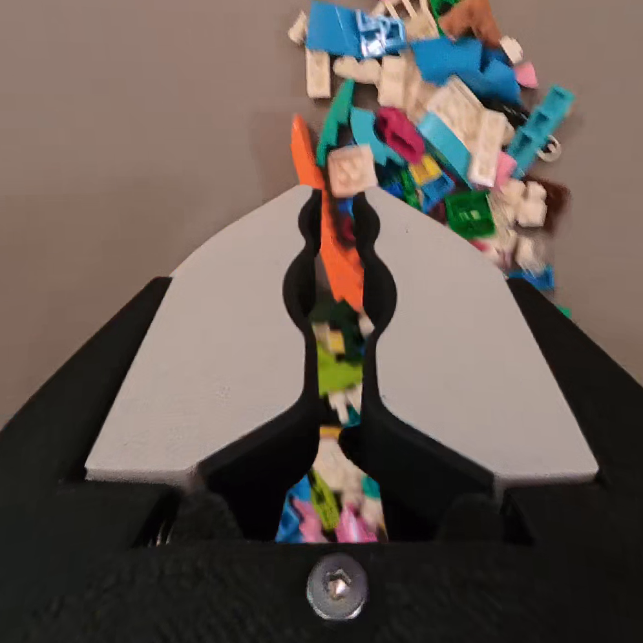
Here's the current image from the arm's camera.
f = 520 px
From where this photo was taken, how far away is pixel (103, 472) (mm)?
Roughly 70mm
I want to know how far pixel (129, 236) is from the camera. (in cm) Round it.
Roughly 22cm
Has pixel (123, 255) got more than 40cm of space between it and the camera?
No
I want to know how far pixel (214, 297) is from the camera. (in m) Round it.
Roughly 0.09m
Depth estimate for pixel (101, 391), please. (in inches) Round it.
Roughly 3in
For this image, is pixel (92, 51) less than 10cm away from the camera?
No
